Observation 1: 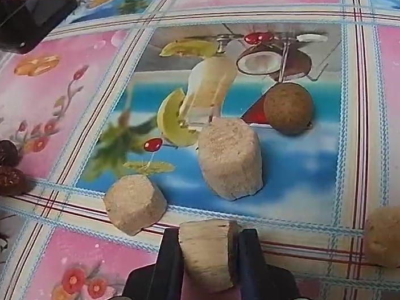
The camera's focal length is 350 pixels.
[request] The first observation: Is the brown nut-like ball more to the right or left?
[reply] Right.
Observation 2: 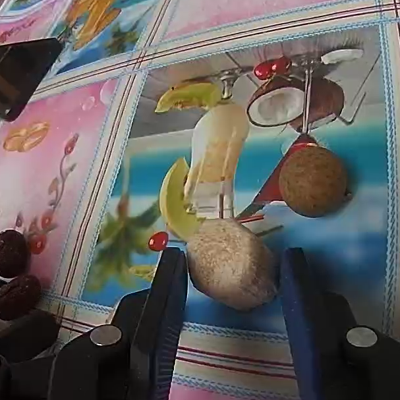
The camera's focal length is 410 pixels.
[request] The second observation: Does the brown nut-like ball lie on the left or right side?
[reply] Right.
